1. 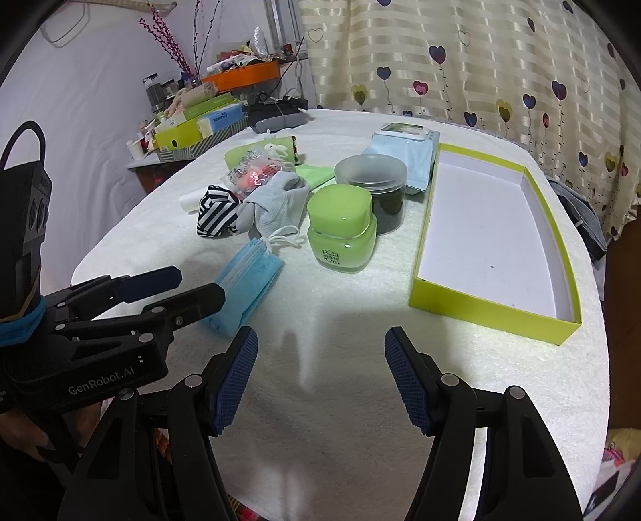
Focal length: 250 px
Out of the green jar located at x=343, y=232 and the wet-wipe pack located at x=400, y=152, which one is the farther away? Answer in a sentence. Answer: The wet-wipe pack is farther.
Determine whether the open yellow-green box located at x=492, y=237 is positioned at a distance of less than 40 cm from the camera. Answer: yes
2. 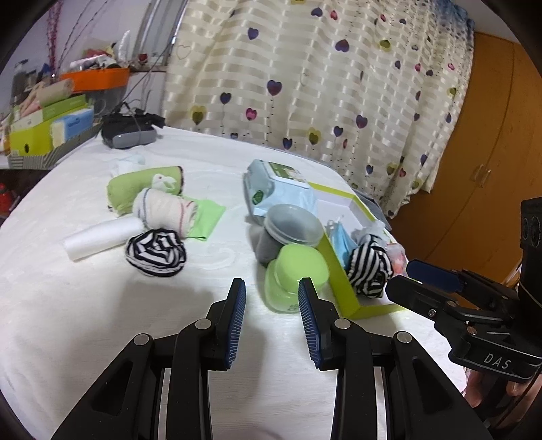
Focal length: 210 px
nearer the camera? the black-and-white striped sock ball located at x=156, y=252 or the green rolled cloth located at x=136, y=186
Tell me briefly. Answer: The black-and-white striped sock ball, I think.
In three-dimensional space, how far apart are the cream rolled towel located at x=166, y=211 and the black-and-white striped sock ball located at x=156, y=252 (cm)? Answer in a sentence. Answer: I'd say 4.6 cm.
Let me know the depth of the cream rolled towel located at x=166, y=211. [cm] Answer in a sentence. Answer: The depth is 20.6 cm.
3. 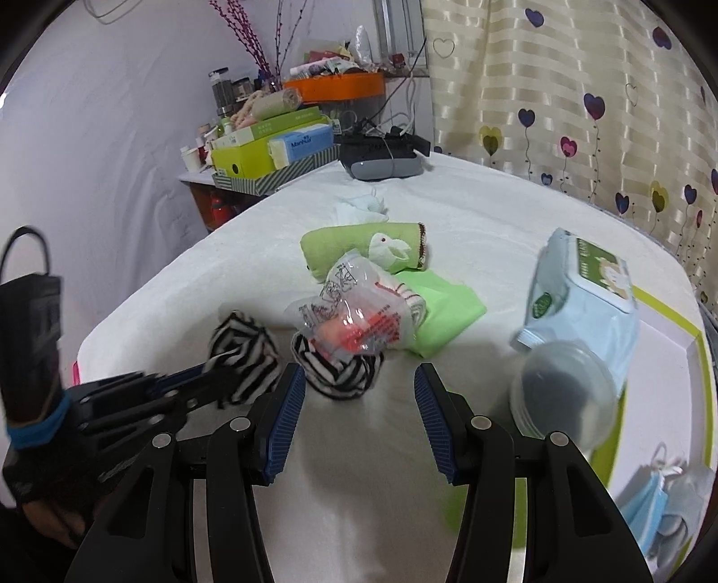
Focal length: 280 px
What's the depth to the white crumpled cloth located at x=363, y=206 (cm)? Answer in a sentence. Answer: That's 29.4 cm.
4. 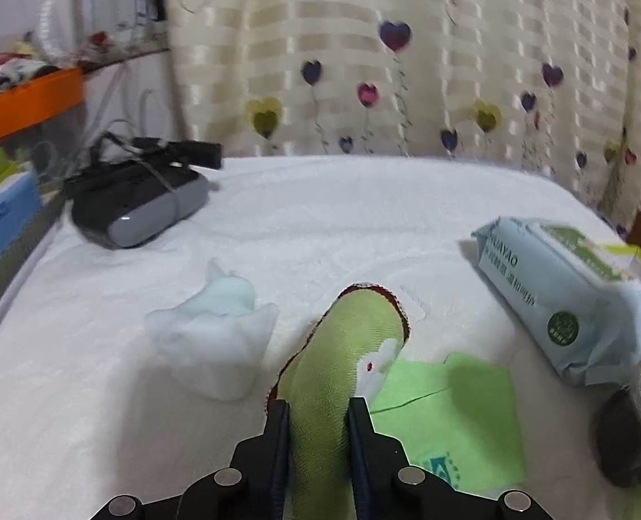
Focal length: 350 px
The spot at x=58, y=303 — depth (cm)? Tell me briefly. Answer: Roughly 23.7 cm.
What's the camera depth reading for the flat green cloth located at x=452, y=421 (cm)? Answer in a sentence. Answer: It's roughly 16.3 cm from the lens.
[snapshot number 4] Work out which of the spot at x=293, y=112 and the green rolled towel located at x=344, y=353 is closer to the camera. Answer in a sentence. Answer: The green rolled towel located at x=344, y=353 is closer to the camera.
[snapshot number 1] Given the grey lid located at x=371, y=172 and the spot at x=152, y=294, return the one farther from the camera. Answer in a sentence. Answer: My answer is the grey lid located at x=371, y=172.
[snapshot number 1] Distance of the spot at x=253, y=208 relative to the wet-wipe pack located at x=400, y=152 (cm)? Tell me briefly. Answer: 17.1 cm or so.
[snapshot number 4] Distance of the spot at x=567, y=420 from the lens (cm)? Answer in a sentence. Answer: The depth is 16.3 cm.
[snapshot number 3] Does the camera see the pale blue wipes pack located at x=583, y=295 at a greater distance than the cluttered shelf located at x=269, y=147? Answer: no
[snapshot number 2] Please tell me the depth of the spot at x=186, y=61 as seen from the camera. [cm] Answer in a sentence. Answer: I'd estimate 45.7 cm.
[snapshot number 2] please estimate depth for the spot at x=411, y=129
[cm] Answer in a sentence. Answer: The spot at x=411, y=129 sits about 78.8 cm away.
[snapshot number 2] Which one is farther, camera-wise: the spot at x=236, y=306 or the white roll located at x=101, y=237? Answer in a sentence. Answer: The white roll located at x=101, y=237 is further.
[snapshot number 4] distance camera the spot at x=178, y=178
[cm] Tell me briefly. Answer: Depth: 32.3 cm.
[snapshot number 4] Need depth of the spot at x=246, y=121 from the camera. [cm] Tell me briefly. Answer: Depth: 55.1 cm.
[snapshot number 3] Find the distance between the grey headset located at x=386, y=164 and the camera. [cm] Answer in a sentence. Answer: It's about 41.9 cm away.
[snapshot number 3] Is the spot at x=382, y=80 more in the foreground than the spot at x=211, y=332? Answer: no
